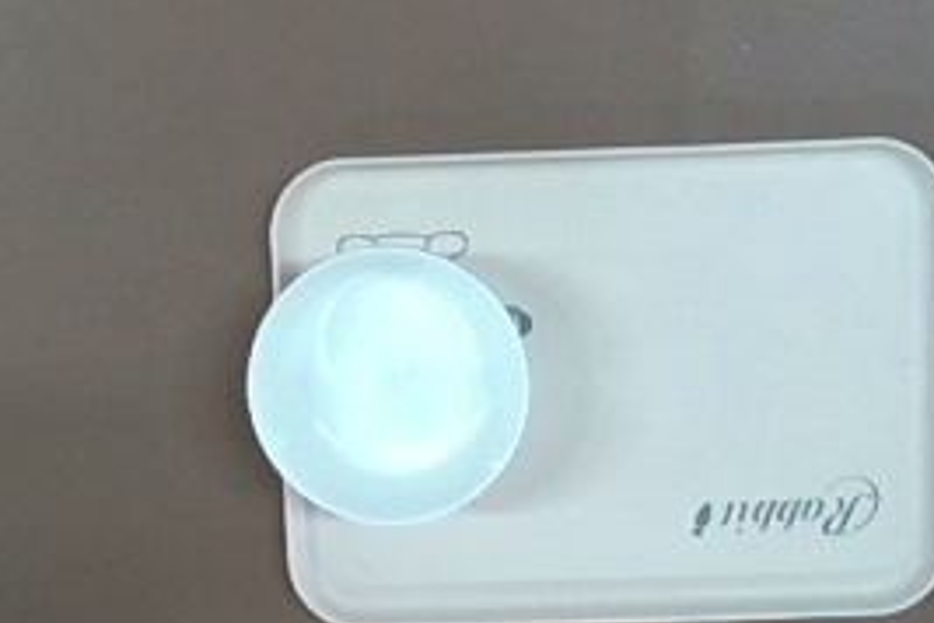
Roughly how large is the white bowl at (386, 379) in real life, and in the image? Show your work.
True size ≈ 11.9 cm
Edge pixels: (250, 386), (526, 386)
Apparent size = 526 - 250 = 276 px
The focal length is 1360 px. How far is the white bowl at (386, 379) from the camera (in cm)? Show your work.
Distance = focal length * true size / apparent size = 1360 * 11.9 / 276 = 58.6 cm
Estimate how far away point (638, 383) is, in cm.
62.5
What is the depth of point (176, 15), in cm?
61.6
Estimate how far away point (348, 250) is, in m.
0.621
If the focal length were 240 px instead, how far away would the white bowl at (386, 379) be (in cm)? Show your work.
Distance = focal length * true size / apparent size = 240 * 11.9 / 276 = 10.3 cm
